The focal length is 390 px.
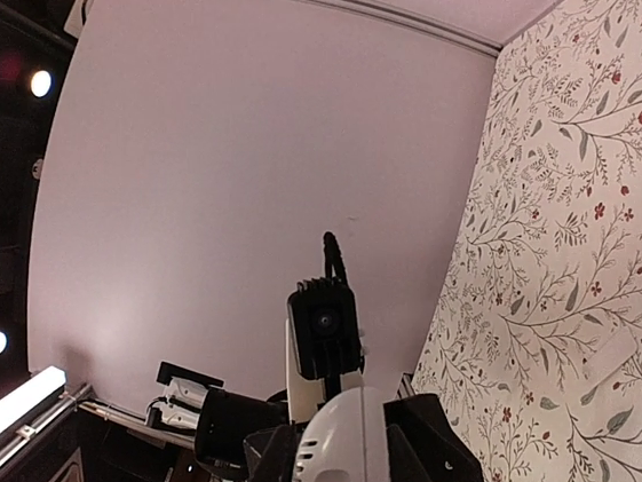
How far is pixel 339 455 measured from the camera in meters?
0.062

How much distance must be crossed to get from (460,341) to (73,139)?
893 millimetres

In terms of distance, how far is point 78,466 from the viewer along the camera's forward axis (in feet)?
10.281

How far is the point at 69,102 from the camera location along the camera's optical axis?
2.424 ft

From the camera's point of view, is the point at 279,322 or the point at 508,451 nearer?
the point at 508,451

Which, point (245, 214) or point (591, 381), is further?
point (245, 214)

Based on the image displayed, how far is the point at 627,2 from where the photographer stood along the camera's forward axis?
281 millimetres

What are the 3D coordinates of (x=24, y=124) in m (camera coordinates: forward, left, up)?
(1.947, 1.918, 0.748)

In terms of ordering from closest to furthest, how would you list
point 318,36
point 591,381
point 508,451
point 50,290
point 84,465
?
point 591,381 < point 508,451 < point 318,36 < point 50,290 < point 84,465

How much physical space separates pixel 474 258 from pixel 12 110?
258.7 cm

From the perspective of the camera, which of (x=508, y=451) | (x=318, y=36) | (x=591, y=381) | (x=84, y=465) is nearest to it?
(x=591, y=381)

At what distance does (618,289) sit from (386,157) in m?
0.544

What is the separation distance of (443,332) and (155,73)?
30.65 inches

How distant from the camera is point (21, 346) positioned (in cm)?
226.6

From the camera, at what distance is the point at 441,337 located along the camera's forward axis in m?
0.664

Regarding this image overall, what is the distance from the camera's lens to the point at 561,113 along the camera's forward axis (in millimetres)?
417

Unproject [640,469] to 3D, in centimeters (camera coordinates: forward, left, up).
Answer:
(18.1, -22.9, -16.6)

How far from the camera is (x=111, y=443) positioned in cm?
84.6

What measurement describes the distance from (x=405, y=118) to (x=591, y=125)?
0.435m

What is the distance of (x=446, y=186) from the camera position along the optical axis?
2.493ft

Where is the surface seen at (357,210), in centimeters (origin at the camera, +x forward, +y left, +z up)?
(76.8, -7.2, 6.1)

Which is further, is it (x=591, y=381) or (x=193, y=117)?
(x=193, y=117)

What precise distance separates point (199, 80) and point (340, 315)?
2.289 feet
